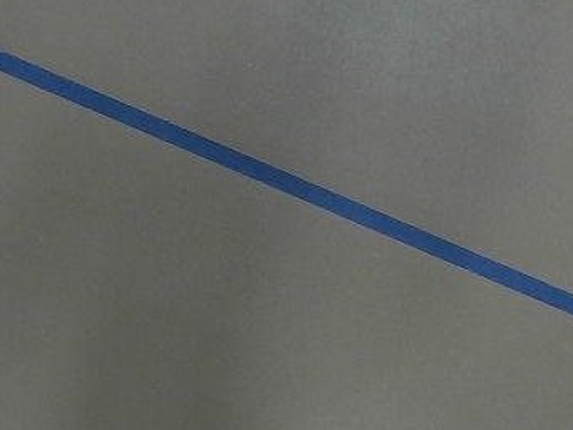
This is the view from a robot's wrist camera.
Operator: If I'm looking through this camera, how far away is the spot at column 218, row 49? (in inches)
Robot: 16.0 in
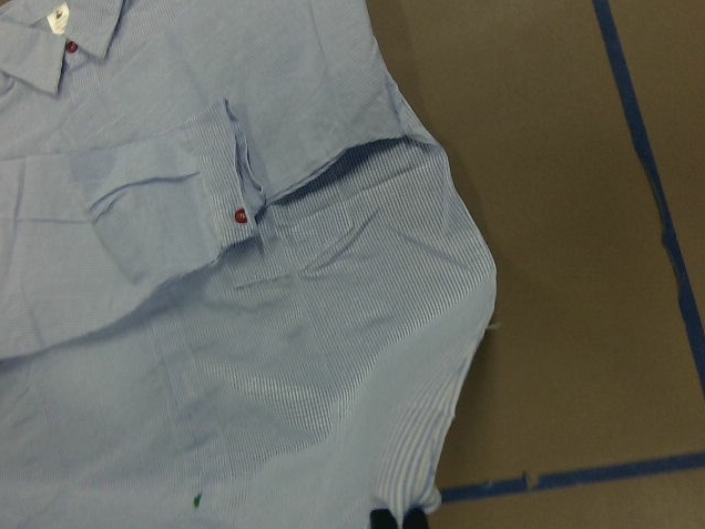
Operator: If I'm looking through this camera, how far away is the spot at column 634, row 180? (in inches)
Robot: 13.8 in
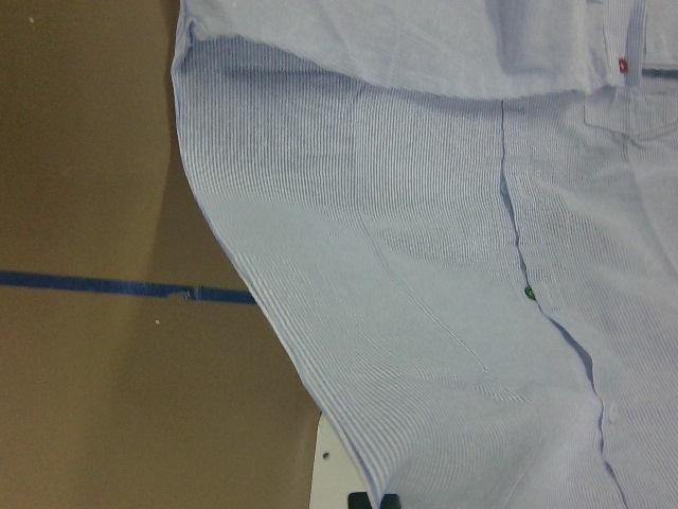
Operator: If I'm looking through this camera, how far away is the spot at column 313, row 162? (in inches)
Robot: 13.4 in
